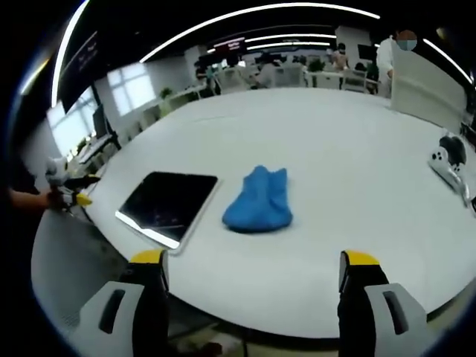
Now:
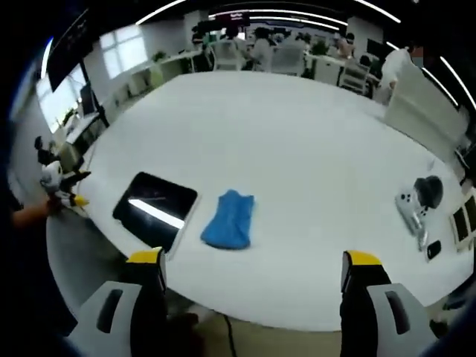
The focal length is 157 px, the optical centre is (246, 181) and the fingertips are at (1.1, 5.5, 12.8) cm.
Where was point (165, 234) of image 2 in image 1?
[176, 225]
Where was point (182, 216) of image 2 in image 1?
[198, 204]
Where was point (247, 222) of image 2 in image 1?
[282, 196]
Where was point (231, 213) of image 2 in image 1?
[261, 187]
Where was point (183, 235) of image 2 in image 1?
[199, 222]
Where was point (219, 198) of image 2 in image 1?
[243, 178]
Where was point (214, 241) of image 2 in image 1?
[240, 222]
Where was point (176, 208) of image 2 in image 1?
[192, 198]
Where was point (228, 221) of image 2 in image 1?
[259, 196]
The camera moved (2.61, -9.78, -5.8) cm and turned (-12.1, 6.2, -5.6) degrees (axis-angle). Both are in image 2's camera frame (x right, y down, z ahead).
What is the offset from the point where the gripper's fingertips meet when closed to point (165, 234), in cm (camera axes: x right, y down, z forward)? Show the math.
In image 1: (176, 225)
Lens distortion: too large to triangulate
Depth ≈ 27.7 cm
Right of the camera ≈ -16.5 cm
Down from the camera ≈ 10.8 cm
Offset = (right, down, depth) − fingertips = (-16.5, 10.8, 27.7) − (1.1, 5.5, 12.8) = (-17.6, 5.3, 14.9) cm
Between the fingers? no
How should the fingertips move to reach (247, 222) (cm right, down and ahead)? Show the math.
In image 1: (282, 196)
Lens distortion: small
Corrected for the turn = (282, 196) rotated by (12.1, -6.2, 5.6) degrees = (264, 165)
Shift in y = 165 − 222 = -57 px
Pixels from centre = 165 − 181 = -16 px
Depth = (focal length × move down − pixels from centre × move ahead) / shift = (157 × (-9.78) − (-16) × (-5.8)) / (-57) = (-1535.46 − 92.8) / (-57) = -1628.26 / (-57) = 28.6 cm
Right of the camera = (x − centre x) × depth / focal length = (247 − 246) × 28.6 / 157 = 0.2 cm
Down from the camera = (y − centre y) × depth / focal length = (222 − 181) × 28.6 / 157 = 7.5 cm
Offset = (right, down, depth) − fingertips = (0.2, 7.5, 28.6) − (1.1, 5.5, 12.8) = (-0.9, 2.0, 15.8) cm
Between the fingers? no
